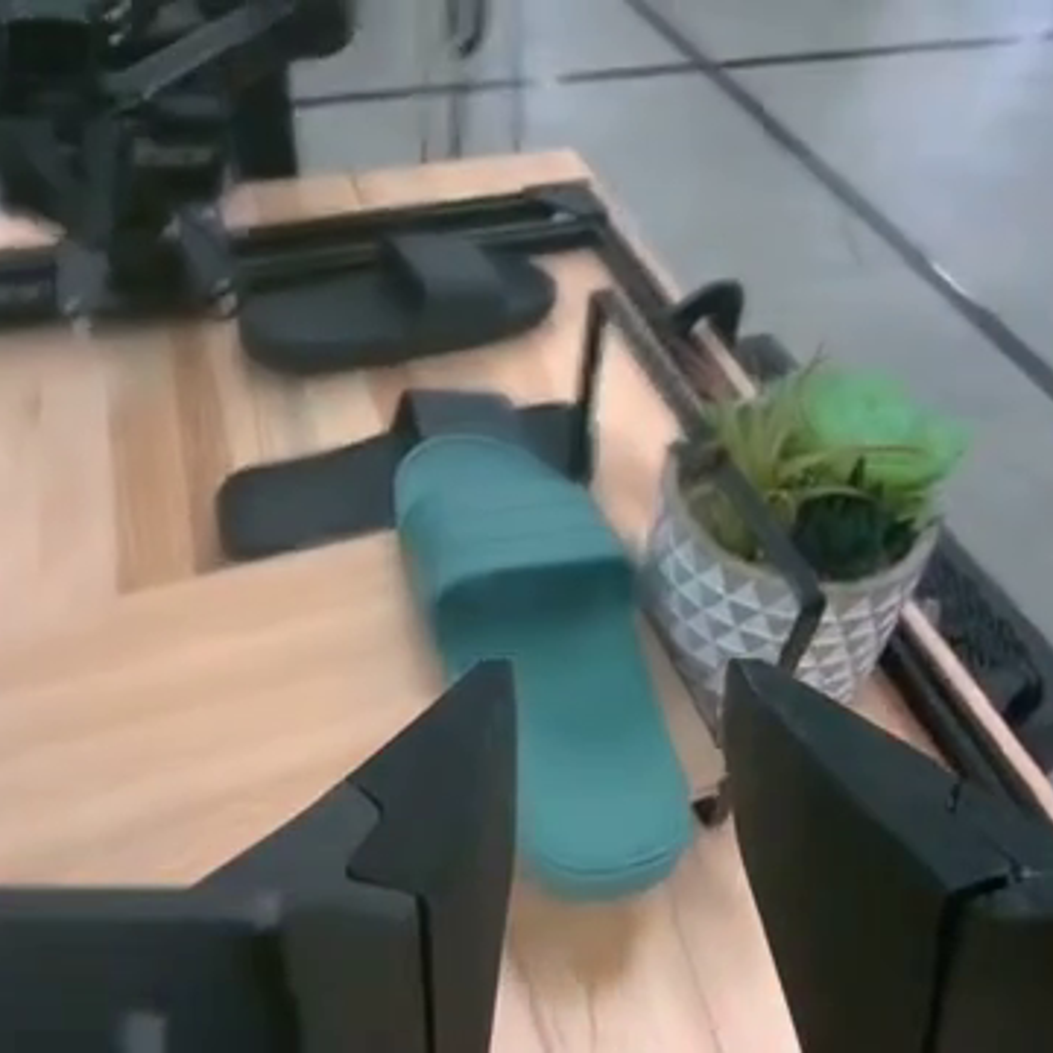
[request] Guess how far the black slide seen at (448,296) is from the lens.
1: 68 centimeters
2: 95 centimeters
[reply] 1
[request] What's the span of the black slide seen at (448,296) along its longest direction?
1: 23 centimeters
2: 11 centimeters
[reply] 1
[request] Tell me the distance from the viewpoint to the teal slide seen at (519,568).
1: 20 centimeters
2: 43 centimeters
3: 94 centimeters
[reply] 2
